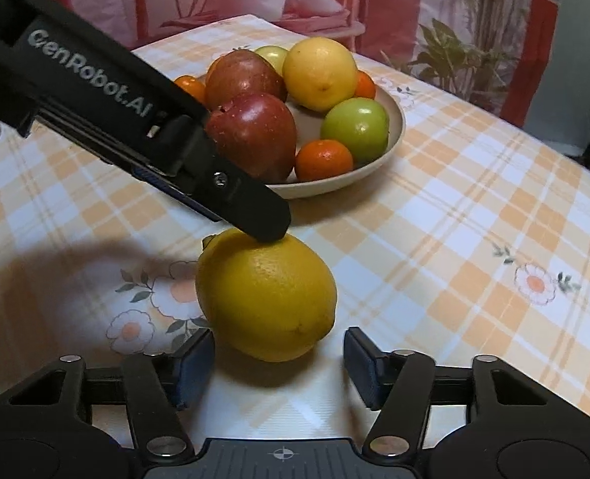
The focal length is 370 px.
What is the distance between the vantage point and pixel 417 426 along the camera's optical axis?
6.3 centimetres

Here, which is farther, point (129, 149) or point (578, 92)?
point (578, 92)

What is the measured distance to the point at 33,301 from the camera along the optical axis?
0.626 ft

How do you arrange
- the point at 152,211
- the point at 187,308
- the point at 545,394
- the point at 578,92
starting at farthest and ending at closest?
the point at 578,92
the point at 152,211
the point at 187,308
the point at 545,394

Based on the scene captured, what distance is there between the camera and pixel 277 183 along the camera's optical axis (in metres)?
0.230

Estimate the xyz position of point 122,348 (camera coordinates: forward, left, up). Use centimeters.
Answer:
(17.5, 8.9, -5.6)

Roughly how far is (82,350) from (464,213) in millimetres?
252

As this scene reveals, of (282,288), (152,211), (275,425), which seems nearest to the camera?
(282,288)

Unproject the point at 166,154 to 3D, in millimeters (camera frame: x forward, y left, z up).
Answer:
(88, 32, 21)

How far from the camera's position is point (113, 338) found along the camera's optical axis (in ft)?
0.586

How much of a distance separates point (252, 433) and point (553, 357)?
16.5cm

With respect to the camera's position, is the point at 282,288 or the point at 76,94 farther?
the point at 282,288

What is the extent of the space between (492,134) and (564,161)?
0.266 ft

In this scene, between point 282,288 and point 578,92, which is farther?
point 578,92

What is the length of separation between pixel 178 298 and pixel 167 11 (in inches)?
23.30

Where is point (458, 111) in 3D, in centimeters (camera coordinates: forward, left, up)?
(34.5, -16.7, 13.0)

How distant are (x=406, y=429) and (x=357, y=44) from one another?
29.74 inches

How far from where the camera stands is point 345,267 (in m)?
0.212

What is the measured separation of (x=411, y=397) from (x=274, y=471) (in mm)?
36

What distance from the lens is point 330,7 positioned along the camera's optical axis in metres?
0.610

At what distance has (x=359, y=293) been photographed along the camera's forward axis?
20.1cm

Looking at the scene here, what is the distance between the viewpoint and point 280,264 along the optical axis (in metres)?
0.126

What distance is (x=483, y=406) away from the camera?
65 mm
